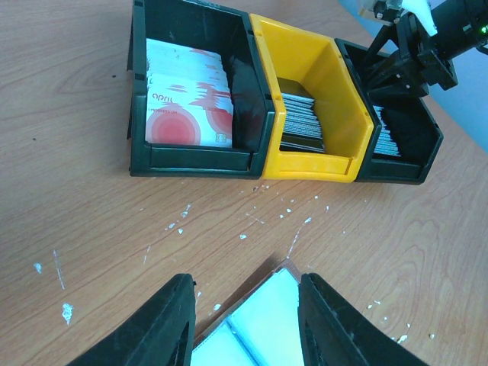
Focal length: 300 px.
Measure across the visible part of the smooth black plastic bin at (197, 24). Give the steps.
Physical size ≈ 11.9 cm
Edges: (133, 87), (269, 90)
Size in pixels = √((269 − 133)² + (90 − 87)²) = 136 px
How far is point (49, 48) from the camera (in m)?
0.300
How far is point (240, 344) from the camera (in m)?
0.228
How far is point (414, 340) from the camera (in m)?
0.305
